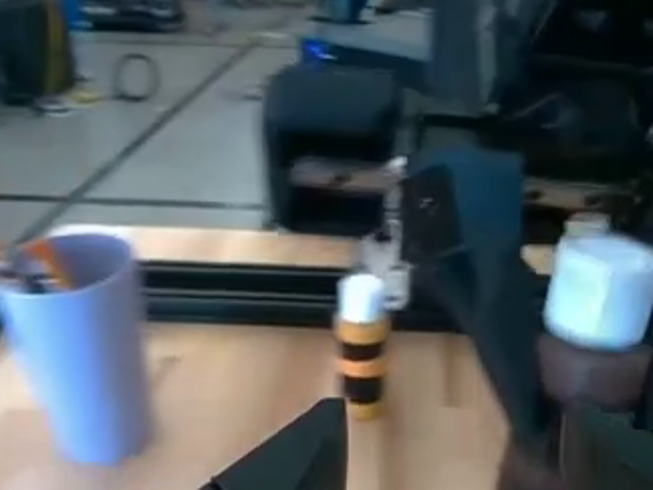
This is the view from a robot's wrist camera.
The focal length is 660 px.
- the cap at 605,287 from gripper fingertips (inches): 2.6
